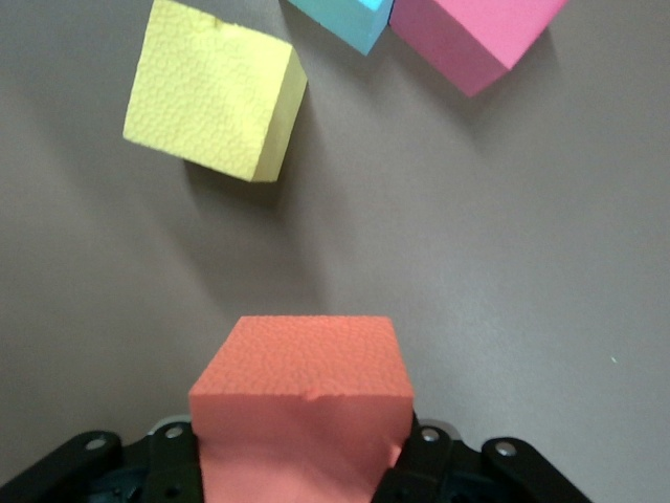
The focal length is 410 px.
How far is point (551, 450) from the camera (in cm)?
26.7
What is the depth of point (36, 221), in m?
0.243
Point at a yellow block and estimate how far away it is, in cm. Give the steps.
Position in the image: (217, 93)
Endpoints: (191, 160), (237, 27)
Apparent span = sqrt((237 - 191)**2 + (160 - 27)**2) = 141 px
True span ~ 5.7 cm
Depth = focal length * true span / apparent span = 410 * 5.7 / 141 = 16.6 cm
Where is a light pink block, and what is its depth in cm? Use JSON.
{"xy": [473, 39], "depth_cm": 16.7}
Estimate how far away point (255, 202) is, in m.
0.239
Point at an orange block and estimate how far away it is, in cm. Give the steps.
Position in the image: (300, 403)
Endpoints: (191, 409), (411, 409)
Apparent span = 411 - 191 = 220 px
True span ~ 6.2 cm
Depth = focal length * true span / apparent span = 410 * 6.2 / 220 = 11.6 cm
